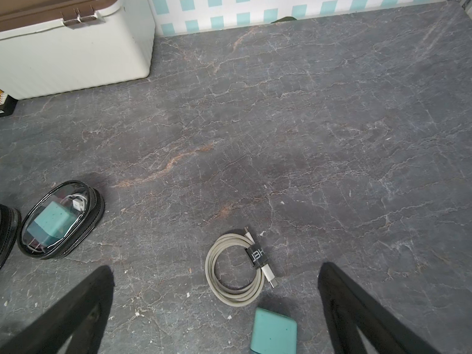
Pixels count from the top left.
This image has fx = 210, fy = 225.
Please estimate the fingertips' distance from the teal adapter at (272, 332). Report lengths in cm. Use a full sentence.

From the fingertips, the distance to the teal adapter at (272, 332) comes to 15.9 cm.

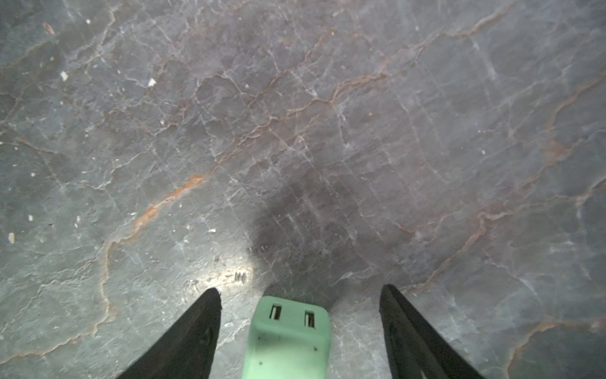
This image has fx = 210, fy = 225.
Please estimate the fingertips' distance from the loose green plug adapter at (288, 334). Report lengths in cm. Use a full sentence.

From the fingertips, the distance to the loose green plug adapter at (288, 334) comes to 1.9 cm.

